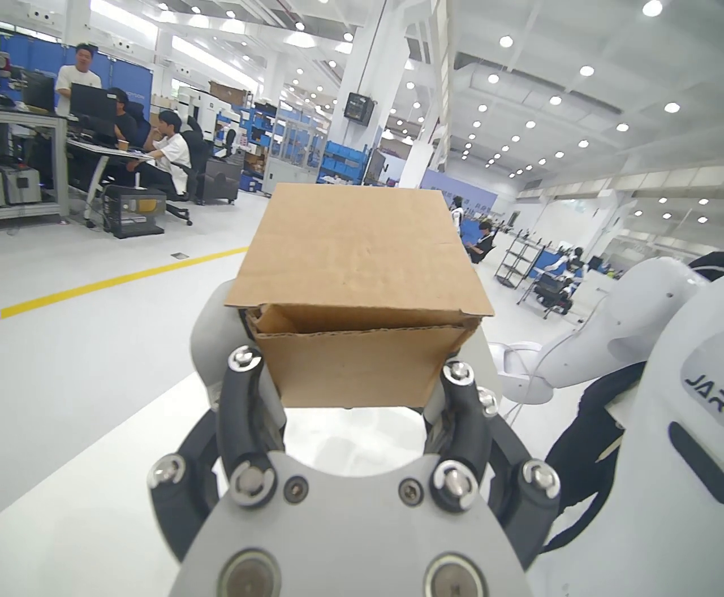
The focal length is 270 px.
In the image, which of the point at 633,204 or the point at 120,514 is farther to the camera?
the point at 633,204

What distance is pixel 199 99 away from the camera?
12.125 feet

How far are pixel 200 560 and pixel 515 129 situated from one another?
9193 millimetres

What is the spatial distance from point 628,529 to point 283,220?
41.3 cm

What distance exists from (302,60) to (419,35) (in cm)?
296.1

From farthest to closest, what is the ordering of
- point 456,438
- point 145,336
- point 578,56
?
point 578,56 > point 145,336 > point 456,438

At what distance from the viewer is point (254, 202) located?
223.08 inches

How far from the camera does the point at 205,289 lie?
2213 millimetres

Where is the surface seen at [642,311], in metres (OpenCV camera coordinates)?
(0.375, 0.011, 0.325)

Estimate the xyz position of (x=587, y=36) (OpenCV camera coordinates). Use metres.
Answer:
(3.969, -4.509, 3.951)

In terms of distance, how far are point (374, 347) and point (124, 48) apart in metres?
7.78

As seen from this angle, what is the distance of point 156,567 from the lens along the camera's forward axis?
0.35m

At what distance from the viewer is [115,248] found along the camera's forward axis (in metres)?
2.31

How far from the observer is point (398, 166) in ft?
24.56

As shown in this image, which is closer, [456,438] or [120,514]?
[456,438]

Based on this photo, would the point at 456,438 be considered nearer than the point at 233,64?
Yes

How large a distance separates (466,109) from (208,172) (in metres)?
6.71

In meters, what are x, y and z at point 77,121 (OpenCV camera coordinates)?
(-2.391, -1.565, 2.100)

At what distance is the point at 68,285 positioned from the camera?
1705 mm

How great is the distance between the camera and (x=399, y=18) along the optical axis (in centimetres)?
537.9

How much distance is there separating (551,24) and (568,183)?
4.01 metres

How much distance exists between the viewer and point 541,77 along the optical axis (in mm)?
5210

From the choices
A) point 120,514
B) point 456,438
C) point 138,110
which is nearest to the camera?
point 456,438
